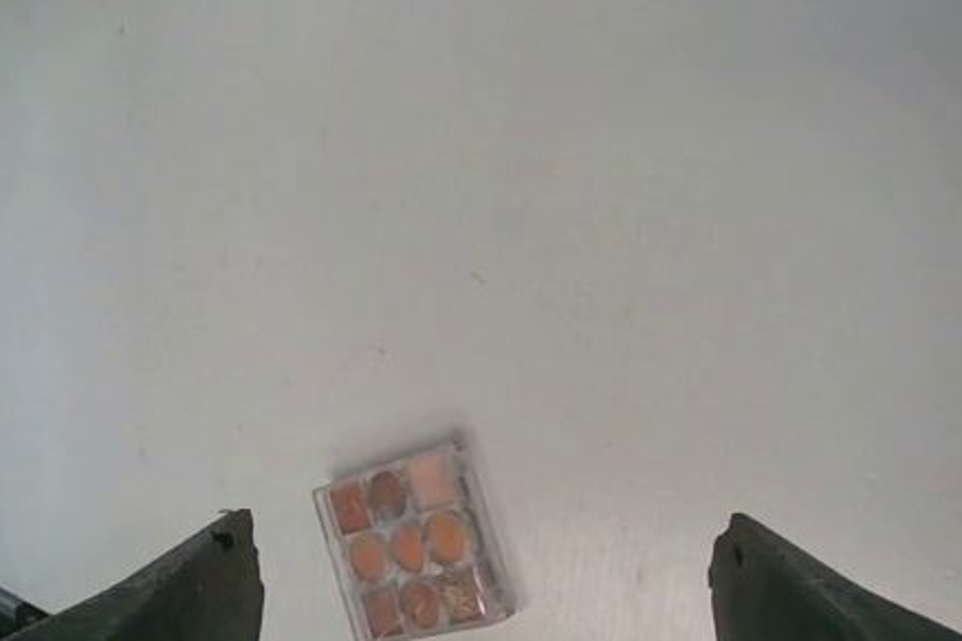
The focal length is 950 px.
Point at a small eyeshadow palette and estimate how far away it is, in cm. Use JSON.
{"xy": [401, 514], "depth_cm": 35.1}
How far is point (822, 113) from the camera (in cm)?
25.3
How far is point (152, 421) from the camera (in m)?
0.442
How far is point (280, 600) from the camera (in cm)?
40.6
